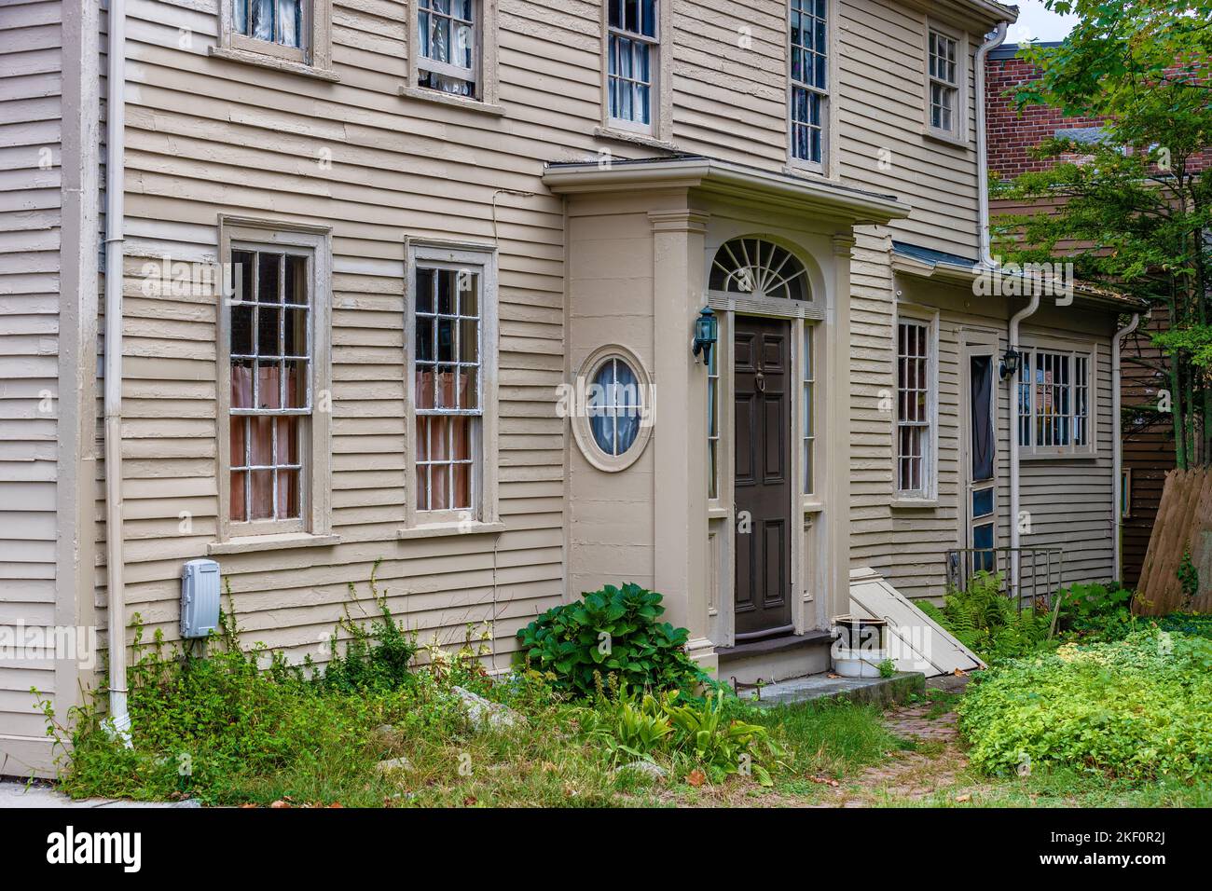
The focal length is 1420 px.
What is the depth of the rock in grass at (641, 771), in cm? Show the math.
Endpoints: (617, 767), (666, 777)
Actual size ≈ 30.3 cm
Apparent size = sqrt((666 - 617)^2 + (777 - 767)^2) = 50 px
Distance from the camera = focal length * actual size / apparent size = 1420 * 30.3 / 50 = 860.5 cm
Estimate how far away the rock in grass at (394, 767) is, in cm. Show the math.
Endpoints: (375, 769), (411, 764)
Actual size ≈ 20.5 cm
Apparent size = sqrt((411 - 375)^2 + (769 - 764)^2) = 36 px
Distance from the camera = focal length * actual size / apparent size = 1420 * 20.5 / 36 = 808.6 cm
